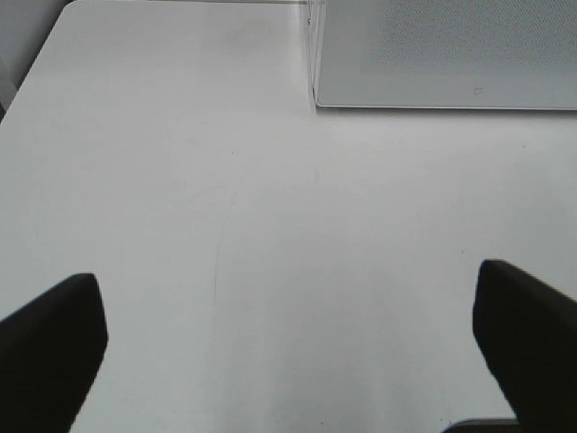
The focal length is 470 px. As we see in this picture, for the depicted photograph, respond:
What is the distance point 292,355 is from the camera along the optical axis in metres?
0.351

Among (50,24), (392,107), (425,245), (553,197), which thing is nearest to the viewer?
(425,245)

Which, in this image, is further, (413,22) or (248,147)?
(248,147)

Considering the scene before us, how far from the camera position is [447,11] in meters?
0.416

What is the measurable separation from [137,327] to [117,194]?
0.452ft

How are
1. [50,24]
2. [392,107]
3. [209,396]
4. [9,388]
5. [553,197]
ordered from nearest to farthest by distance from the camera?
1. [9,388]
2. [209,396]
3. [553,197]
4. [392,107]
5. [50,24]

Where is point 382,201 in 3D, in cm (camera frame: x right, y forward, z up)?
(8.8, 43.9, 1.4)

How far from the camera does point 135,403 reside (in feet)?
1.077

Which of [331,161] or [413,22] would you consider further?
[331,161]

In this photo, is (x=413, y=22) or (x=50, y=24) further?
(x=50, y=24)

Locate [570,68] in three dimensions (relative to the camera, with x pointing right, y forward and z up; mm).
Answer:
(282, 465, 148)

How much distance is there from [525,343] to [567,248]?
0.362 meters

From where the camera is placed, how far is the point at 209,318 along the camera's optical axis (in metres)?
0.367

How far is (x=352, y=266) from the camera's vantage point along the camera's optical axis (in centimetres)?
39.6

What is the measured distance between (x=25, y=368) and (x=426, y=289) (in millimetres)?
337

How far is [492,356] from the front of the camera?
116mm

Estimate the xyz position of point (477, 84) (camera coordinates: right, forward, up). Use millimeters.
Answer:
(195, 480, 136)

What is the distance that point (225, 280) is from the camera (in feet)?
1.269

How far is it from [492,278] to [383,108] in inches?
16.90

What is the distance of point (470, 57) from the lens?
455 millimetres

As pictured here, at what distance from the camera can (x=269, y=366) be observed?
0.345m

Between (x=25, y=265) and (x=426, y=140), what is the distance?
0.391 m

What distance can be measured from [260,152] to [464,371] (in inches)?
10.54
